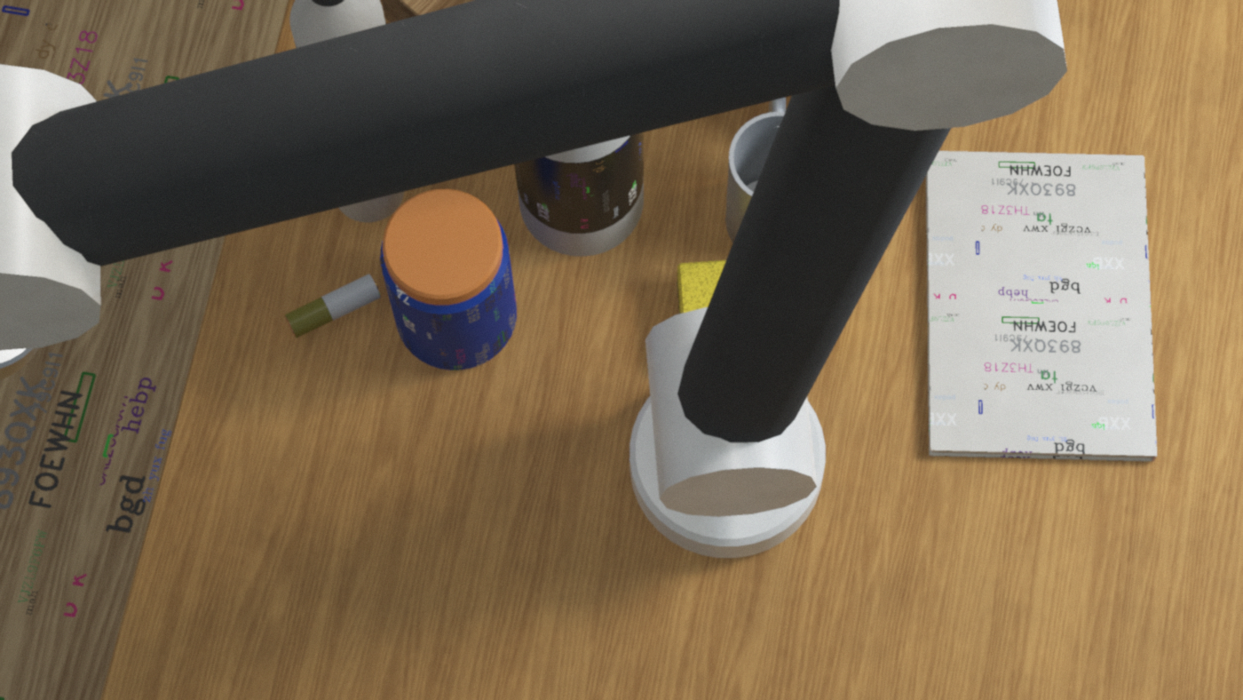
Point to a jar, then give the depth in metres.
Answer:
(449, 279), 1.680 metres

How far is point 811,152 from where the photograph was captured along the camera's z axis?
1257 millimetres

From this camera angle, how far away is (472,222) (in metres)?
1.69

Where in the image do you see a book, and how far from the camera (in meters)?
[1039, 307], 1.794 meters

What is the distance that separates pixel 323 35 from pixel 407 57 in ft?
1.86

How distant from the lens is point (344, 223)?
1837 mm

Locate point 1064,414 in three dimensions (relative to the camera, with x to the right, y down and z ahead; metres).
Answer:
(0.300, 0.043, 1.766)

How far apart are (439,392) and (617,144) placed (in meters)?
0.23

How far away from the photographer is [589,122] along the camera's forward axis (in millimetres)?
1164

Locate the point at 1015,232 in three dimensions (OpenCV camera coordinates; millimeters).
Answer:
(273, -82, 1814)

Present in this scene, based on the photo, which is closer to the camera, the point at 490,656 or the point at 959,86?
the point at 959,86

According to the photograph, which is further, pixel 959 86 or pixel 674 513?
pixel 674 513

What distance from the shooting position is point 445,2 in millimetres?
1845

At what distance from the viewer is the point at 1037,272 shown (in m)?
1.80

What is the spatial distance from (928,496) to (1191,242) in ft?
0.87

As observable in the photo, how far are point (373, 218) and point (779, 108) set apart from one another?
297 millimetres

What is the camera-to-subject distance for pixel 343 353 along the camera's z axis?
5.914ft

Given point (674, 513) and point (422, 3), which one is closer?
point (674, 513)

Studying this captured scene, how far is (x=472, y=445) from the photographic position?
5.831 feet
